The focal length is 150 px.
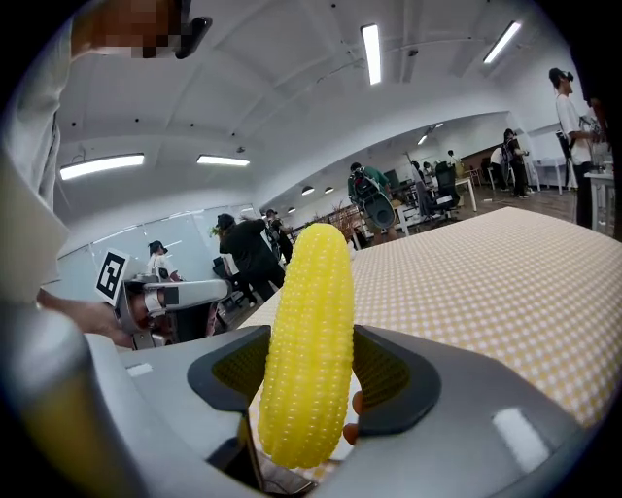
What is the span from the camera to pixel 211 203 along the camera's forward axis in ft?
10.43

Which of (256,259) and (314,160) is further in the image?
(314,160)

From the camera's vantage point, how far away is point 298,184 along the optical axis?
3.99m

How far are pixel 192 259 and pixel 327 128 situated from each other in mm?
4259

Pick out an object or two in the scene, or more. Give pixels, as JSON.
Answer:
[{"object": "corn cob", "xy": [307, 340]}]

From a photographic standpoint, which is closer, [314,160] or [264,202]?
[314,160]

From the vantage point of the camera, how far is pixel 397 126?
2365 millimetres

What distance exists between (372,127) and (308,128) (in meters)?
1.58

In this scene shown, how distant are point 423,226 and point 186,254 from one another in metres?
4.97

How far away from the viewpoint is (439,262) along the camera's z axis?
1.152 feet

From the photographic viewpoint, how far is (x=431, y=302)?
0.815 ft

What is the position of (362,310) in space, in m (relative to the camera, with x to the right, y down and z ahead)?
(0.125, 0.141, 0.332)

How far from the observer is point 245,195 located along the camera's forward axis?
4.16m

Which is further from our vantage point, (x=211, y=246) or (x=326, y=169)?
(x=326, y=169)

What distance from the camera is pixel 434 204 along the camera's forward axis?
2049mm

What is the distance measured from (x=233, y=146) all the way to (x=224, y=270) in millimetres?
3017

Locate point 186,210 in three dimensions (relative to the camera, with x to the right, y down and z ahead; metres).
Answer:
(-2.756, -0.933, 2.620)

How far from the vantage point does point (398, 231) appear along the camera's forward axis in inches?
129.32
